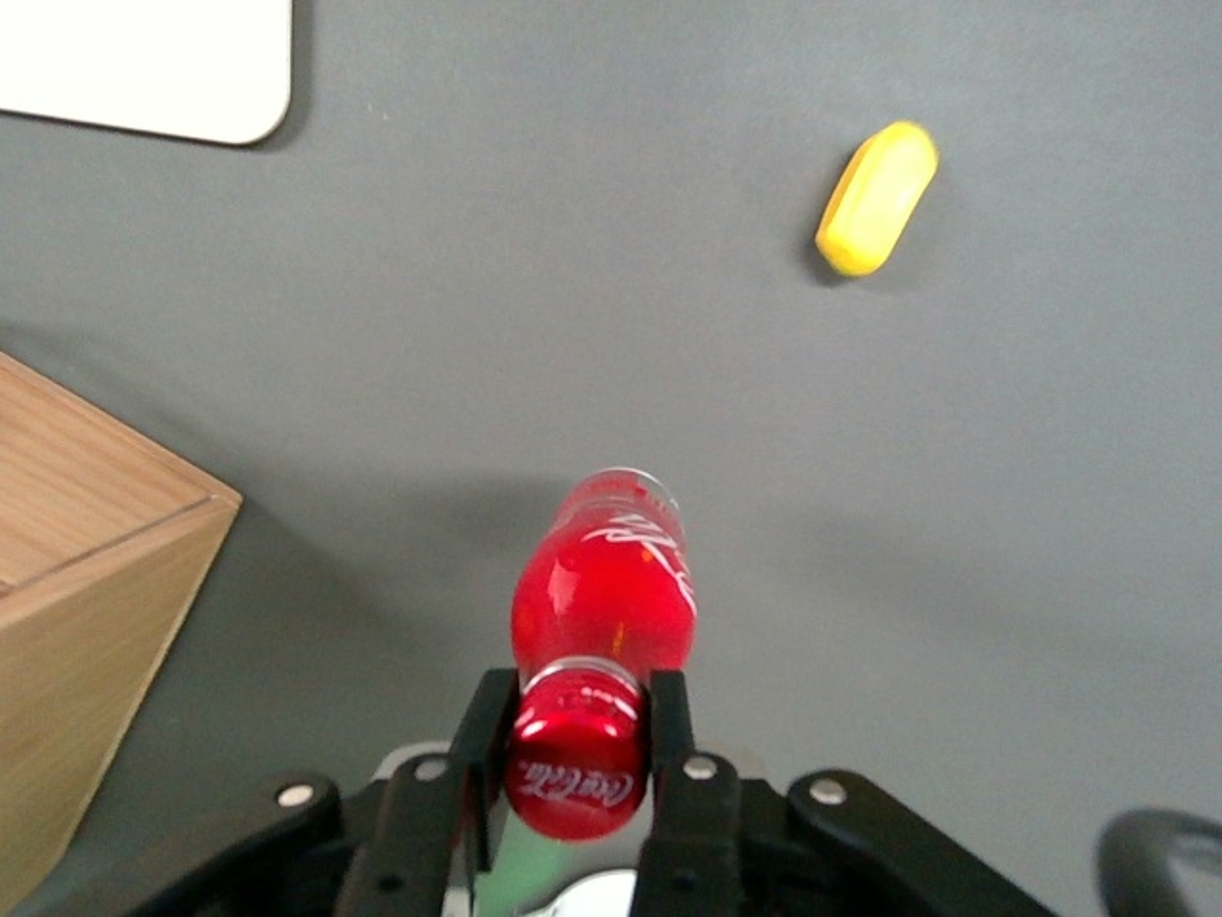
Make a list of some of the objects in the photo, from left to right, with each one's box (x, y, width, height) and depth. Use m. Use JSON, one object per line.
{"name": "wooden box", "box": [0, 353, 241, 560], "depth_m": 0.390}
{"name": "white board", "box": [0, 0, 292, 145], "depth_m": 0.421}
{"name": "yellow capsule-shaped object", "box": [815, 120, 123, 157], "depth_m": 0.378}

